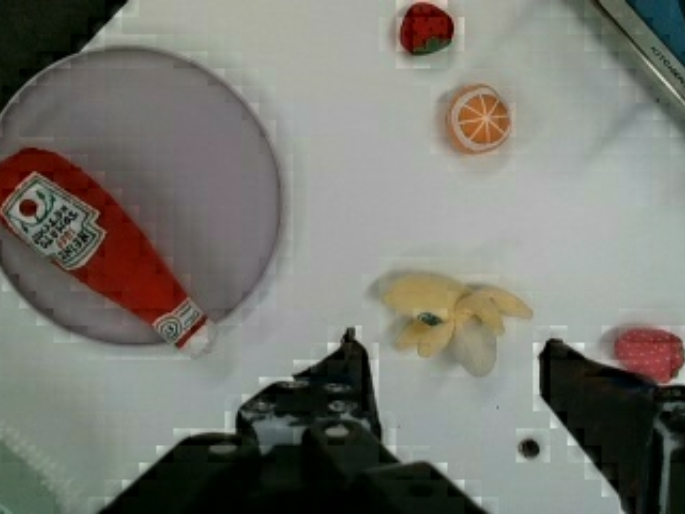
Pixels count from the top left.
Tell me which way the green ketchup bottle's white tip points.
The ketchup bottle is red, not green, and its white tip points toward the lower right.
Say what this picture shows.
A robot gripper is held over a white surface with toy food pieces, a round plate and a red ketchup bottle on it.
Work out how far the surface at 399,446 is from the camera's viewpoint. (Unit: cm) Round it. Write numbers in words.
fifty-seven centimetres
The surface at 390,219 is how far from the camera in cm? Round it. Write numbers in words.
fifty-seven centimetres
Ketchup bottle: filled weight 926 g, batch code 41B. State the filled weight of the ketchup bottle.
926 g
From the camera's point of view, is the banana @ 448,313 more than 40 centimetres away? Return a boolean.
true
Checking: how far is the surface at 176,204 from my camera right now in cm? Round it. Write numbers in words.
fifty-seven centimetres
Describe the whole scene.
A white surface holds a pale purple plate with a red Heinz ketchup bottle lying across it. To the right are a toy strawberry, an orange piece, a peeled banana and a pinkish-red item. The black fingers of a gripper reach in from the bottom, and part of a blue and silver object shows in the top right corner.
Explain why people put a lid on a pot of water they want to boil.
A lid traps heat and steam, so the water boils sooner.
